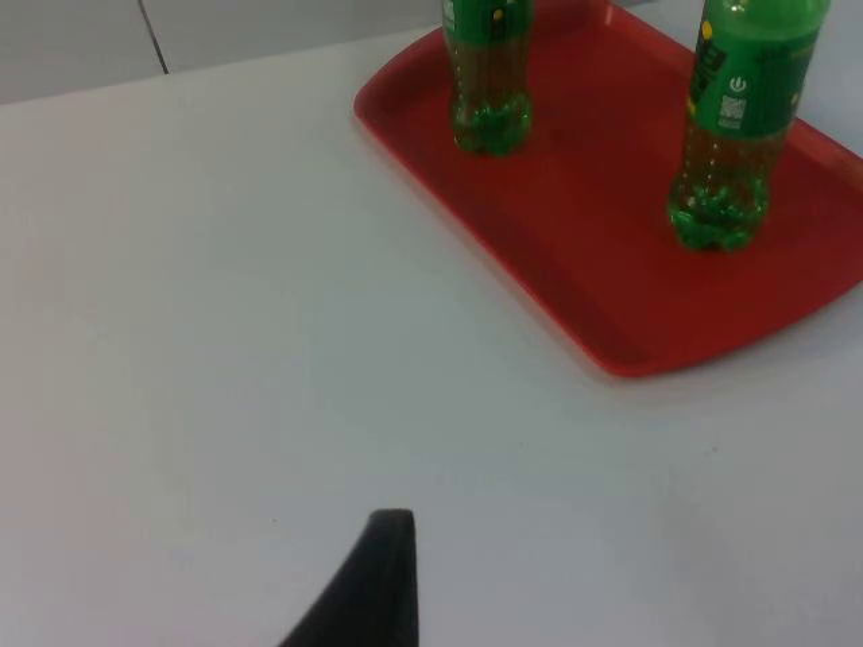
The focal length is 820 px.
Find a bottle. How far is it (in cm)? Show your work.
Position in the image: (757, 43)
Edge pixels: (687, 109), (787, 130)
Apparent span = sqrt((787 - 687)^2 + (130 - 109)^2) = 102 px
Real span ≈ 5.6 cm
Depth = focal length * real span / apparent span = 820 * 5.6 / 102 = 45.0 cm
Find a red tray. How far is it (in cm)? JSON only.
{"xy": [568, 212], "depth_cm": 57.2}
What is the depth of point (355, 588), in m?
0.092
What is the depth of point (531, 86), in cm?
66.8
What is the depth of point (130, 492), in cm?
45.6
